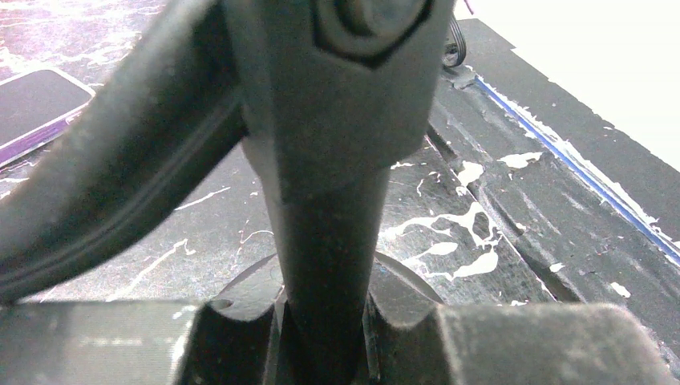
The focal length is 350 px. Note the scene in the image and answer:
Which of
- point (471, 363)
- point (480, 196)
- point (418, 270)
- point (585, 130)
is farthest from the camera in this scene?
point (585, 130)

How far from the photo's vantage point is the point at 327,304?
0.065 m

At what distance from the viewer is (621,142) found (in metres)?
0.228

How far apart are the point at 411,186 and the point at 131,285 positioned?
0.156 m

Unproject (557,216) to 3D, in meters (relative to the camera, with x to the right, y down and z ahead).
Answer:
(0.126, 0.011, 0.194)

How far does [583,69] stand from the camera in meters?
0.286

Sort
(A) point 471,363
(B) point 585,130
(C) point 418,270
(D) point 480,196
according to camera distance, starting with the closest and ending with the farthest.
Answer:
(A) point 471,363, (C) point 418,270, (D) point 480,196, (B) point 585,130

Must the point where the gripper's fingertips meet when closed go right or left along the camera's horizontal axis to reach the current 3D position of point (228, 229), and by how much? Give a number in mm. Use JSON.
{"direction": "left", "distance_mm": 54}

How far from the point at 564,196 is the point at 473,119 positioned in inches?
3.17

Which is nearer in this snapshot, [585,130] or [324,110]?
[324,110]

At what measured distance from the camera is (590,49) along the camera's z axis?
0.307 m

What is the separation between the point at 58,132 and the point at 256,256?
175 millimetres

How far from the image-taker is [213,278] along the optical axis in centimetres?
16.6

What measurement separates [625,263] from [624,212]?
0.035 m

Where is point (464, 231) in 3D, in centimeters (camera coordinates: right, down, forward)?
(7.0, 1.9, 18.4)

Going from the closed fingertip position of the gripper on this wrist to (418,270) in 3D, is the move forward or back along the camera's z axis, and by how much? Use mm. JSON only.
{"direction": "forward", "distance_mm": 20}

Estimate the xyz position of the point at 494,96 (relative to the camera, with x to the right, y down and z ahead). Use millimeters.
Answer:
(123, -76, 264)

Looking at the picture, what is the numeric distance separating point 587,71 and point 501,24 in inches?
3.80

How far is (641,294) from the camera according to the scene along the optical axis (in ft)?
0.538

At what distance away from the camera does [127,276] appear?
167mm

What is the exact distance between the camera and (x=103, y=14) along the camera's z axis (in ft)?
1.140

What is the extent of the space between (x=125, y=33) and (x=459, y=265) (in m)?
0.354

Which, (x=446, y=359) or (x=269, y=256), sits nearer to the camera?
(x=446, y=359)

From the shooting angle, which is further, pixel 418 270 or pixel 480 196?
pixel 480 196

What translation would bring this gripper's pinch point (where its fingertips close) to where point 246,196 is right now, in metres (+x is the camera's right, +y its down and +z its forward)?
(-0.048, -0.018, 0.050)

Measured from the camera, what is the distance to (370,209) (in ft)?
0.182

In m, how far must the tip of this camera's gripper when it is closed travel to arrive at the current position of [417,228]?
0.059
